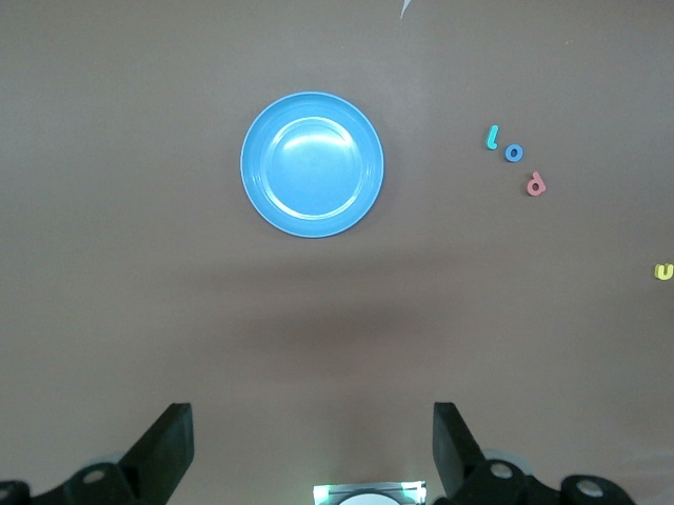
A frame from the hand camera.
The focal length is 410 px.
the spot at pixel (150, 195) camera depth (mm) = 591
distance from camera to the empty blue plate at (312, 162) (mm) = 582
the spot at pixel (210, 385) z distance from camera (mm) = 656
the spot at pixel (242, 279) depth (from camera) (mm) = 621
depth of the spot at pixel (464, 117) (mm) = 580
